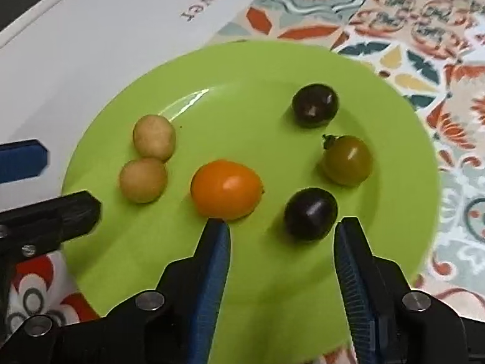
Turn this picture upside down. Is the orange fruit @ (226, 189) then on the right or left of the green fruit @ (347, 161)?

right

Suppose the orange fruit @ (226, 189) stays put and the green fruit @ (347, 161) gets nudged away from it. Seen from the camera, does the green fruit @ (347, 161) slide left or right?

right

